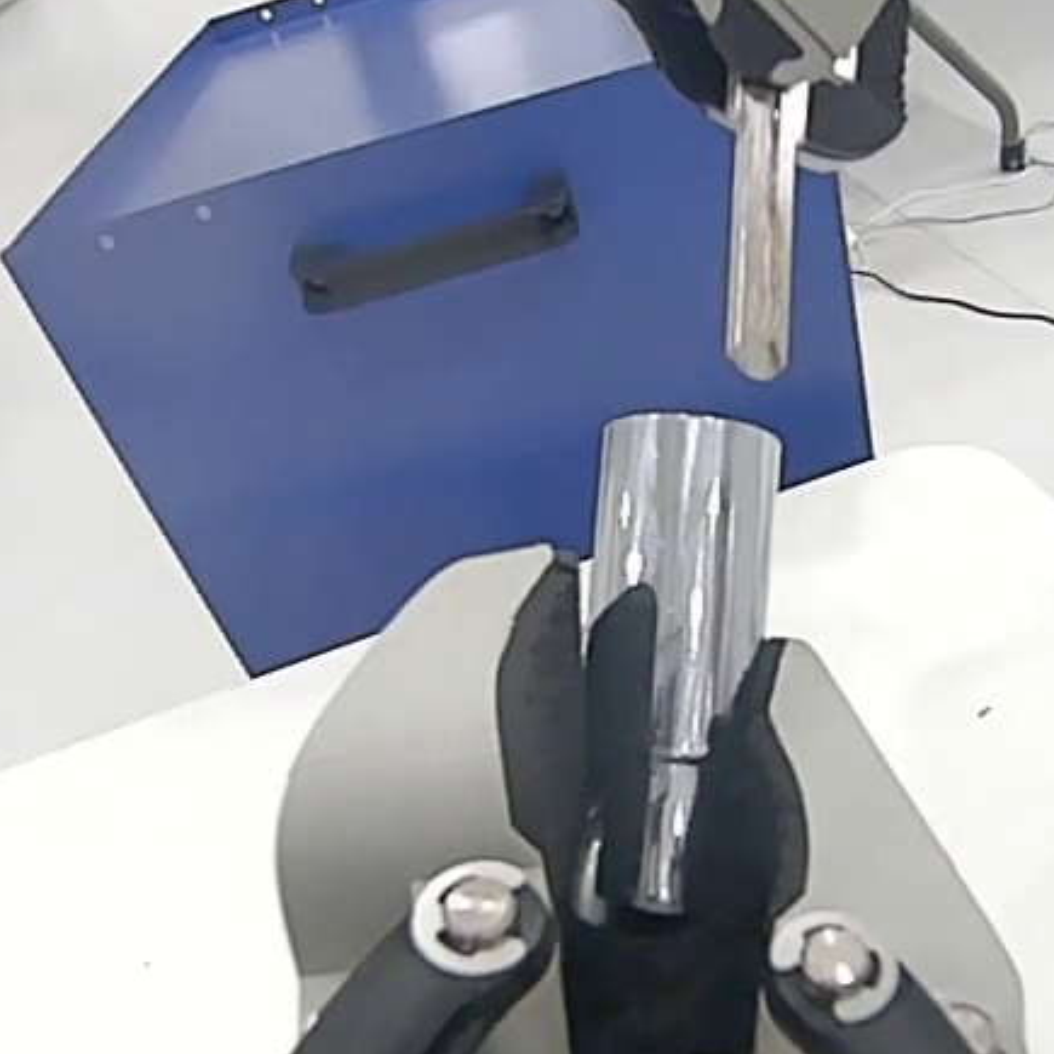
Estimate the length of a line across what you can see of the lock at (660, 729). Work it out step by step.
Real span ≈ 5.2 cm
Edge pixels: (643, 907), (692, 413)
Span in pixels = sqrt((692 - 643)^2 + (907 - 413)^2) = 496 px
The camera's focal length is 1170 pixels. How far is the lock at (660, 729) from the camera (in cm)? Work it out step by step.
Depth = focal length * real span / span in pixels = 1170 * 5.2 / 496 = 12.3 cm
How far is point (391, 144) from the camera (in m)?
0.544
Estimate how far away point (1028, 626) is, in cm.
51.2
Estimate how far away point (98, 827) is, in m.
0.550
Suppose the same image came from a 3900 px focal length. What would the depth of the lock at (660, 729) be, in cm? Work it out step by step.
Depth = focal length * real span / span in pixels = 3900 * 5.2 / 496 = 40.9 cm
